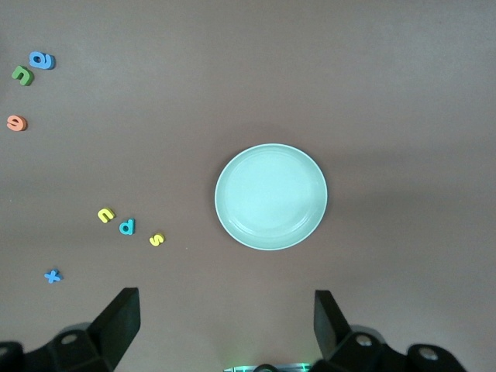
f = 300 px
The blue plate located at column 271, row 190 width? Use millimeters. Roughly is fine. approximately 199 mm
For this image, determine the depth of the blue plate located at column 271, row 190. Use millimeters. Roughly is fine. approximately 548 mm
